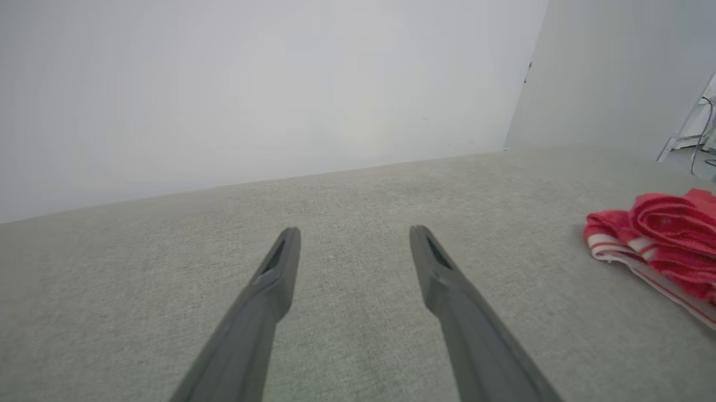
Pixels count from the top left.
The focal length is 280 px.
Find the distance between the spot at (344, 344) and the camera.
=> The depth is 15.7cm.
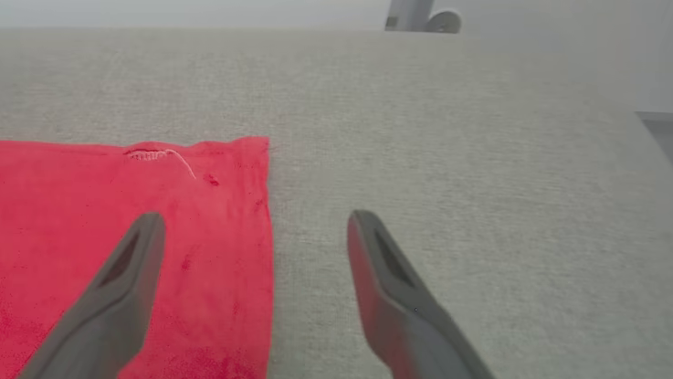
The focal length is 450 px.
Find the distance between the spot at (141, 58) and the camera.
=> The depth is 30.3cm.
